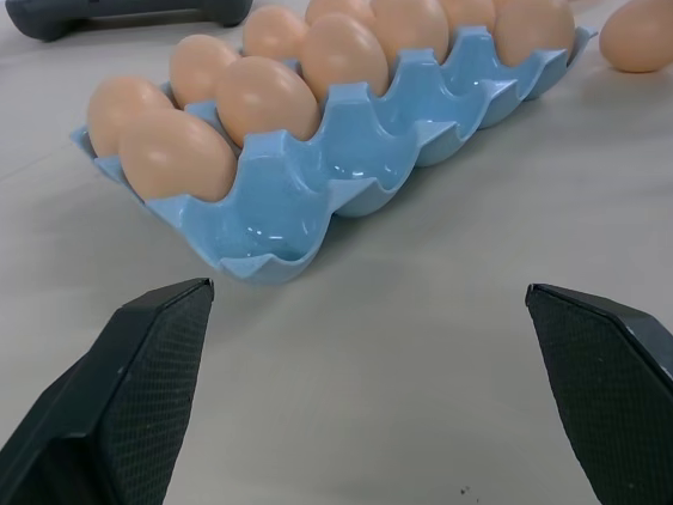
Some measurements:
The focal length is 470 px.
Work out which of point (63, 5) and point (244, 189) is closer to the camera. Pretty sure it's point (244, 189).
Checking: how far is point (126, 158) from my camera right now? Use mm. Depth: 181 mm.
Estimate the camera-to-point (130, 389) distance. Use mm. Looks like 63 mm.
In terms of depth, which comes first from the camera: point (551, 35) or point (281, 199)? The closer one is point (281, 199).
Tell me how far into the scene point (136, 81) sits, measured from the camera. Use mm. Somewhere near 214 mm.
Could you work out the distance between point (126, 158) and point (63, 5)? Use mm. Estimated: 347 mm.
